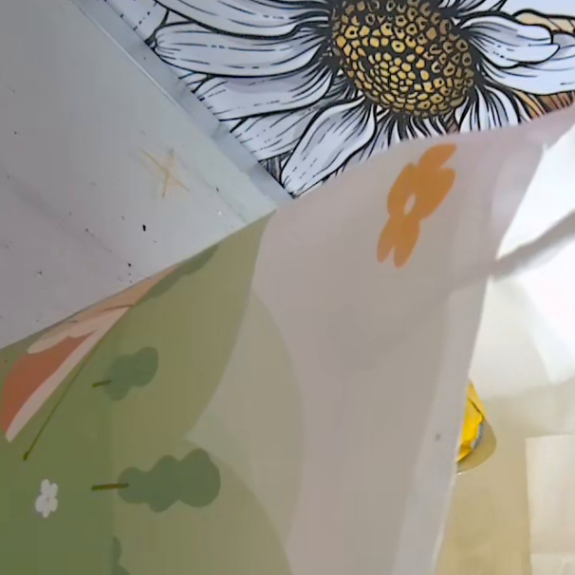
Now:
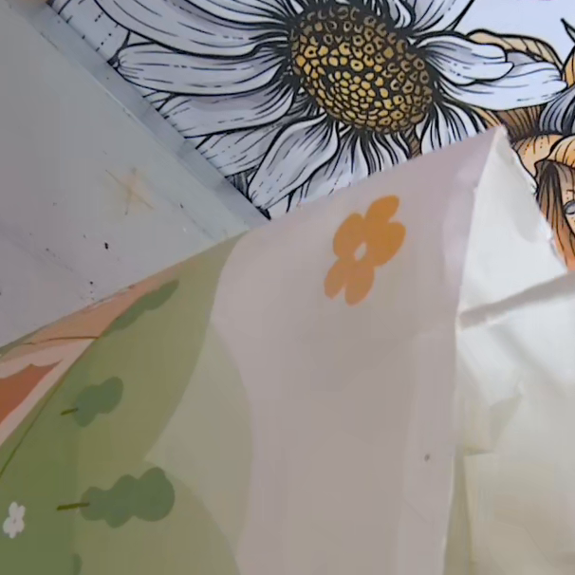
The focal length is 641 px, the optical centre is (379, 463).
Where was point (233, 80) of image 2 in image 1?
[271, 61]
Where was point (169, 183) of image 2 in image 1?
[205, 166]
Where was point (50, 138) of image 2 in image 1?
[90, 116]
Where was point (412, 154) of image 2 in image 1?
[450, 139]
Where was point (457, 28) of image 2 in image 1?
[503, 9]
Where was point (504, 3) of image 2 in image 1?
out of view
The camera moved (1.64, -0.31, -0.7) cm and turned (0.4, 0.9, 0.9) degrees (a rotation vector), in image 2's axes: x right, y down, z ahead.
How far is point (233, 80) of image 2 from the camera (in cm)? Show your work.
In image 1: (271, 61)
Lens distortion: small, but non-square pixels can throw off triangulation
Depth by eye ~ 43.8 cm
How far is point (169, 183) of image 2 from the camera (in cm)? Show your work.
In image 1: (205, 166)
Lens distortion: small, but non-square pixels can throw off triangulation
Depth by eye ~ 43.4 cm
